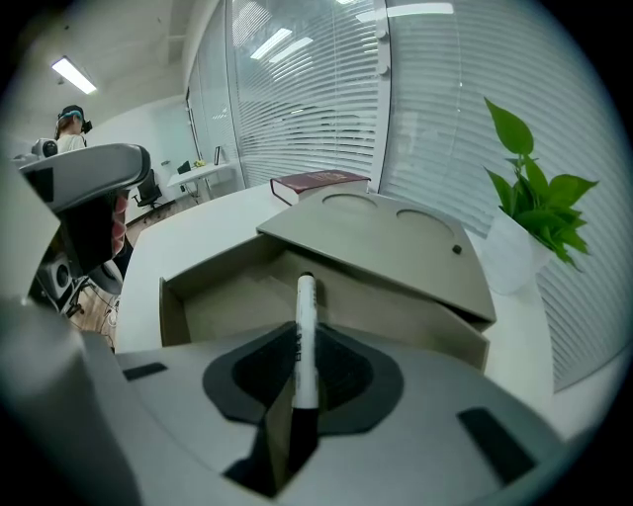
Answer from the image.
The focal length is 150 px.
Point to the white marker pen, then give the depth in millimeters. Return JSON. -> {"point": [303, 336], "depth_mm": 105}
Camera-to-open grey box at pixel (223, 296) range, in millimeters? Return JSON. -> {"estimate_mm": 137}
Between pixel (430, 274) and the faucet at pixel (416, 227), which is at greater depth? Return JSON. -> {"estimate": null}
